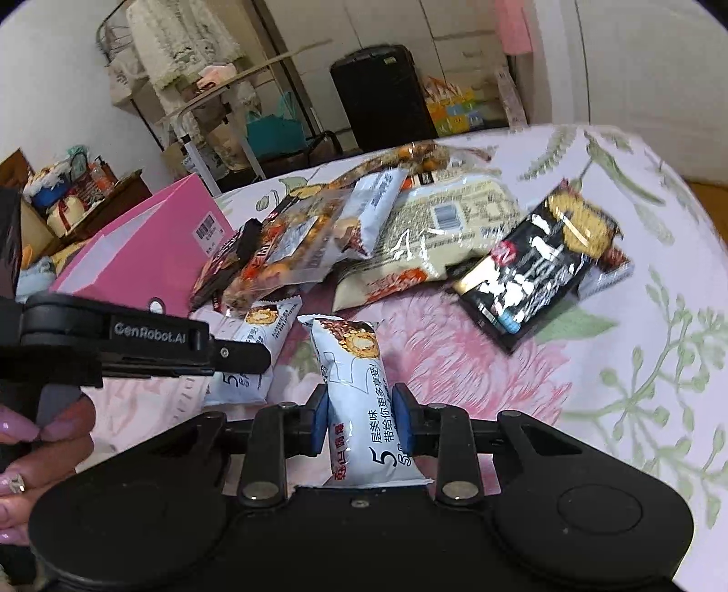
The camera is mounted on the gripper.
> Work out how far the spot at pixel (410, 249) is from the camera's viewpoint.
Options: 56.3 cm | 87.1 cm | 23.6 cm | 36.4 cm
23.6 cm
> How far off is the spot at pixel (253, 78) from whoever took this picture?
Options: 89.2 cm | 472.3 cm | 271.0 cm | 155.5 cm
155.5 cm
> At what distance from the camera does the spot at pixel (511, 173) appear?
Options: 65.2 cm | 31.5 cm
31.5 cm
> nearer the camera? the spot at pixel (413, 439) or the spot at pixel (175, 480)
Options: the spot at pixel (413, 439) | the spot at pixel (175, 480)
the spot at pixel (175, 480)
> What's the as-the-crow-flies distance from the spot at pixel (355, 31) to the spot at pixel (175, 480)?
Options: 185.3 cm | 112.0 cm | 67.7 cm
185.3 cm
